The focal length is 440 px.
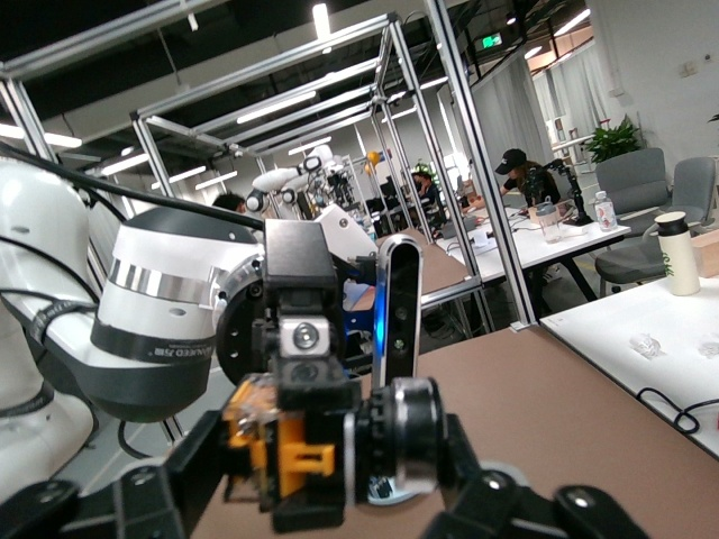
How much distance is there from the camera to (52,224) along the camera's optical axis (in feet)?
1.483

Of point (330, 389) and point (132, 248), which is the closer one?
point (330, 389)

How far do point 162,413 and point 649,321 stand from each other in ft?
3.843

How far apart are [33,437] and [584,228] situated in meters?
2.284

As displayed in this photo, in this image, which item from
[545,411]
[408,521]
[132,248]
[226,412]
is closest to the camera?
[226,412]

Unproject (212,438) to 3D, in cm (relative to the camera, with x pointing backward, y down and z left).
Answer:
(-14.0, 5.4, 4.8)

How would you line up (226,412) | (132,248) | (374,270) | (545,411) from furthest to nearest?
(545,411) → (132,248) → (374,270) → (226,412)

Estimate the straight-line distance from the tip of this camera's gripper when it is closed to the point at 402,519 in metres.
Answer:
0.687

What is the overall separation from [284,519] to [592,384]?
3.180 feet

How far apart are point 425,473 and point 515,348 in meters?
1.157

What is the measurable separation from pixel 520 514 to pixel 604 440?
799mm

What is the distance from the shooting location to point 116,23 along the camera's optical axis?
3.976ft

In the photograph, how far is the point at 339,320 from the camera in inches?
7.03

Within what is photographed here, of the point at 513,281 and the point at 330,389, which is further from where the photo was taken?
the point at 513,281

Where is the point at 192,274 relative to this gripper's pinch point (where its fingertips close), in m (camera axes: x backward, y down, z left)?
(-0.139, -0.058, 0.108)

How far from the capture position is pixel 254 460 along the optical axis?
0.122 metres

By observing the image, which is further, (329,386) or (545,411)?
(545,411)

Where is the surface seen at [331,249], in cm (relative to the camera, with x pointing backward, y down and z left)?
(-26.5, -1.3, 1.8)

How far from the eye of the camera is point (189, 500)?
12.2 centimetres

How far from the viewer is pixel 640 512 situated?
60.7cm

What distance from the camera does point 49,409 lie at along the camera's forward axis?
2.179ft

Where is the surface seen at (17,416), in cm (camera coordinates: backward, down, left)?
(-63.3, 21.3, 50.7)

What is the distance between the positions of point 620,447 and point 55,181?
2.982 ft

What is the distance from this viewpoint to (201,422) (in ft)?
0.468

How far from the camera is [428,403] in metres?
0.130

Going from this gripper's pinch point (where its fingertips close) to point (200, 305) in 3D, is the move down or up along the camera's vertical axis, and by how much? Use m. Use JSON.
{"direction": "up", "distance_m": 0.035}

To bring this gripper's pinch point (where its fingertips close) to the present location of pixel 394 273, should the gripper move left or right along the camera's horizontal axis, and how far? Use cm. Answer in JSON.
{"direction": "right", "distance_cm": 2.9}
